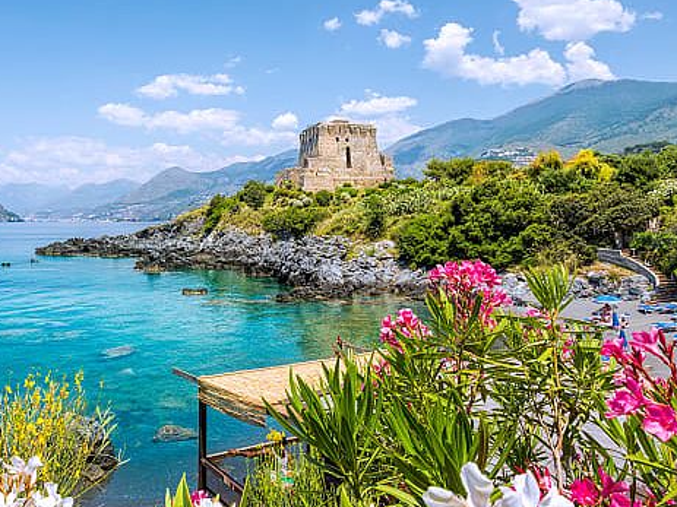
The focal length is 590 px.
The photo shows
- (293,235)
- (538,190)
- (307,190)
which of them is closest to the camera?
(538,190)

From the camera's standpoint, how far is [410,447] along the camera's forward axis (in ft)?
5.96

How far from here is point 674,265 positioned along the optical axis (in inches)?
799

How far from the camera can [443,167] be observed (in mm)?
46030

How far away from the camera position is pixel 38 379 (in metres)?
12.6

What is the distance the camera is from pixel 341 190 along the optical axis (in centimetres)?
4944

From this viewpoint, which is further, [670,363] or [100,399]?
[100,399]

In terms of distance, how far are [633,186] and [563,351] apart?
1148 inches

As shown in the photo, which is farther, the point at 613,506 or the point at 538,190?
the point at 538,190

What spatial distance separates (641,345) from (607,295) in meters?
19.7

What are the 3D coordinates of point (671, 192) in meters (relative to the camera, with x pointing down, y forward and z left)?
(-2.50, 25.73, -13.46)

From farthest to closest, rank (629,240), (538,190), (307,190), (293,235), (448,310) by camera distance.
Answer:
(307,190)
(293,235)
(538,190)
(629,240)
(448,310)

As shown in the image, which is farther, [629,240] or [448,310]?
[629,240]

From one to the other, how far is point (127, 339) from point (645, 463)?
59.5 ft

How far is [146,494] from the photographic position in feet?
26.5

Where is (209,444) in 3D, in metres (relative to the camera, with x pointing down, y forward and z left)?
(3.37, 10.08, 2.28)

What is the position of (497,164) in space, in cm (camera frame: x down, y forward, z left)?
(-649, 4441, -1141)

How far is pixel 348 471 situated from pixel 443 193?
3626cm

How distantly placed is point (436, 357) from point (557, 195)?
29.5 meters

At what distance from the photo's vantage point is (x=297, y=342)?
17.4 m

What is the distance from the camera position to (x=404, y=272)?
28601 millimetres

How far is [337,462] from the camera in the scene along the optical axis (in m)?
2.18

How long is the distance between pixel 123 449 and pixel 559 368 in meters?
8.65
